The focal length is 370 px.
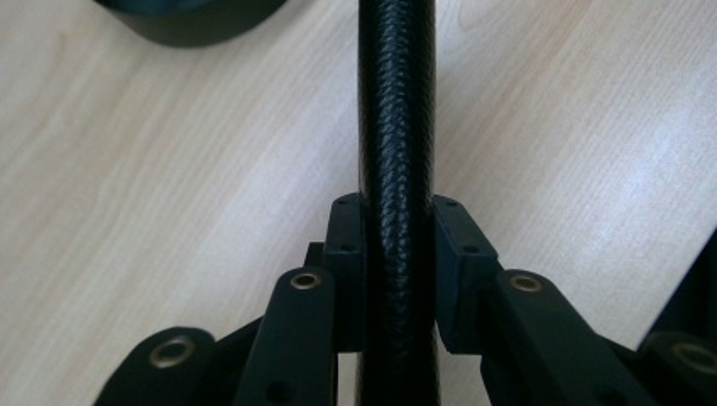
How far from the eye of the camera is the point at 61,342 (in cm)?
20.1

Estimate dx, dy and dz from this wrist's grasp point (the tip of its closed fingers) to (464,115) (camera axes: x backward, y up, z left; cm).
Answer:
(-6.7, 5.0, -4.2)

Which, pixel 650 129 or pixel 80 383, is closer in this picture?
pixel 650 129

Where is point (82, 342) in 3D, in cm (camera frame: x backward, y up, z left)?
(-19.9, -7.6, 15.1)

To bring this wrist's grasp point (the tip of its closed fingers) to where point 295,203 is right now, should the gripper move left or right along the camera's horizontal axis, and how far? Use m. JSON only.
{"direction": "left", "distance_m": 0.042}

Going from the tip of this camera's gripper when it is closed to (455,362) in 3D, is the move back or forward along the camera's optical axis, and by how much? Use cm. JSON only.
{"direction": "forward", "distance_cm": 5.1}

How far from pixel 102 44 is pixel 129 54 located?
23mm

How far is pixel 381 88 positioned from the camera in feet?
0.315

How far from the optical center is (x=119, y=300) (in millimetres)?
199

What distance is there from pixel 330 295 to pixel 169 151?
179mm

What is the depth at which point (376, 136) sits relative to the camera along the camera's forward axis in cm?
9.6

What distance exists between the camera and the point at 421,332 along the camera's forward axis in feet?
0.286

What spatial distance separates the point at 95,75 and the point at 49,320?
0.147 metres

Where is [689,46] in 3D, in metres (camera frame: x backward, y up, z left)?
(-0.165, 0.071, -0.150)

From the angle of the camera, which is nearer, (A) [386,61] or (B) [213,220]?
(A) [386,61]

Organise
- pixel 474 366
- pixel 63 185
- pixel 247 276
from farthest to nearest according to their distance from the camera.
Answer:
pixel 63 185 > pixel 247 276 > pixel 474 366

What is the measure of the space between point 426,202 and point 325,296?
41mm

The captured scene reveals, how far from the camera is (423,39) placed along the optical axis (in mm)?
97

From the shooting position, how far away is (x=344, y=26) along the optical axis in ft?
0.656

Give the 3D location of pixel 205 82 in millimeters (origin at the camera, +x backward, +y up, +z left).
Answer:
(-211, 70, 88)

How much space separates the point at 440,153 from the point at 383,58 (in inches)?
3.58

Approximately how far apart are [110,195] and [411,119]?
0.641 ft

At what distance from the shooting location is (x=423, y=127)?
0.317ft

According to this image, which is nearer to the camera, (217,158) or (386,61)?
(386,61)

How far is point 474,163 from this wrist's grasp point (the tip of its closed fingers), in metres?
0.082

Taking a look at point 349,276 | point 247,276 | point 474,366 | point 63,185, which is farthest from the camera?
point 63,185

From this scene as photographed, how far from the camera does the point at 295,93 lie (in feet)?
0.653
